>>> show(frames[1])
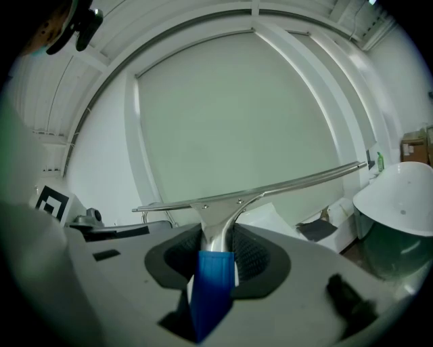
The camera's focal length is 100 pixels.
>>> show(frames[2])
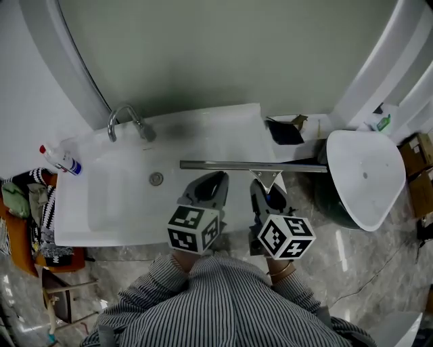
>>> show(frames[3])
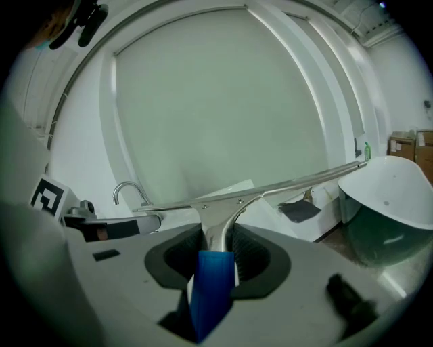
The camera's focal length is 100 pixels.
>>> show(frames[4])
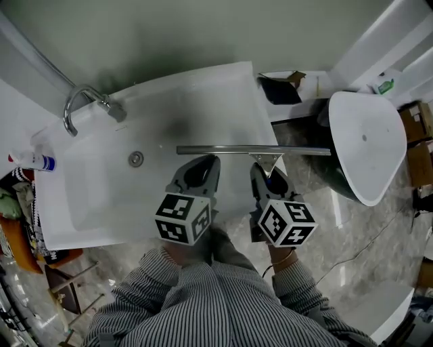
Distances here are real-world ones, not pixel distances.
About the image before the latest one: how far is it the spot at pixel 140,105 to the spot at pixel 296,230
1.521 meters
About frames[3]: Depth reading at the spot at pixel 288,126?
0.621 meters
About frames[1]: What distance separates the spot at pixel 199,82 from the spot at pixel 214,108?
0.321 meters
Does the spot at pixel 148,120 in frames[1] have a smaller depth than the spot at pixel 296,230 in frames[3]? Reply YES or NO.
NO
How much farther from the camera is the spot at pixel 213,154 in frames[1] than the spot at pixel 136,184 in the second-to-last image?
0.296 meters
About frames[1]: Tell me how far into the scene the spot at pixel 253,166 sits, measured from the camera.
0.696 meters
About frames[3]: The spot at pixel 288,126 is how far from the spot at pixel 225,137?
0.478 meters
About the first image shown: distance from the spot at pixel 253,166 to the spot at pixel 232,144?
0.217 meters
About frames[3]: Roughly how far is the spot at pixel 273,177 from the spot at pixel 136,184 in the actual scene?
0.857 meters
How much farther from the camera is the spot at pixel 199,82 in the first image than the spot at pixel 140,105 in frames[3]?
0.122 meters
